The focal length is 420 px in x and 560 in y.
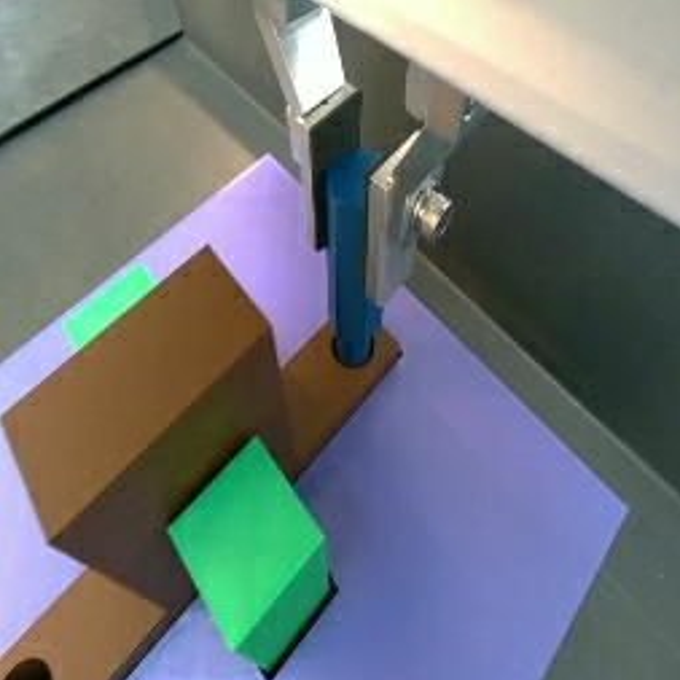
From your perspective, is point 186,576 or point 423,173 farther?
point 186,576

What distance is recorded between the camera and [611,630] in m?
0.20

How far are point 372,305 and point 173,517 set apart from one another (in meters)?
0.09

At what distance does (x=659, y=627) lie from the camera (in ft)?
0.64

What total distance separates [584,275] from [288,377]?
0.16 meters

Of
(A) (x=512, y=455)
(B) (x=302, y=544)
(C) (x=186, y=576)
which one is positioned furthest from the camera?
(A) (x=512, y=455)

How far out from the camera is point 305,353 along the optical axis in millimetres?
187

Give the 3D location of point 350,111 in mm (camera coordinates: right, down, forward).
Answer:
(3, -56, 136)

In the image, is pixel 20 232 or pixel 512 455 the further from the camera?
pixel 20 232

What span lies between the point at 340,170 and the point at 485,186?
0.14 metres

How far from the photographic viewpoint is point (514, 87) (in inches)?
2.60

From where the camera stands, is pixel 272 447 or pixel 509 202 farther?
pixel 509 202

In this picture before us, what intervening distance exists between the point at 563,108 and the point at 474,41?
0.65 inches

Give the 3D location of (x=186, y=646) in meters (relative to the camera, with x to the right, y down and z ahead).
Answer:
(-0.054, 0.082, 0.147)

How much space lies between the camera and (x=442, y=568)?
15.7 cm

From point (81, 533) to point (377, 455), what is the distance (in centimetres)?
11.2

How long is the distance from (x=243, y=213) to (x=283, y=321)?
62 mm

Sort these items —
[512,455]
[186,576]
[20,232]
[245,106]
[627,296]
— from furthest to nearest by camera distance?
[245,106], [20,232], [627,296], [512,455], [186,576]

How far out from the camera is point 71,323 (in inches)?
5.43

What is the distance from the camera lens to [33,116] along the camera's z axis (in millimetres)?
359

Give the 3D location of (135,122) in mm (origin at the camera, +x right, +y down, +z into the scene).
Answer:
(-178, -143, 360)

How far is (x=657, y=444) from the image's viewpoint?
0.22m

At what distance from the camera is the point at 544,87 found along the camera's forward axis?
0.06 meters
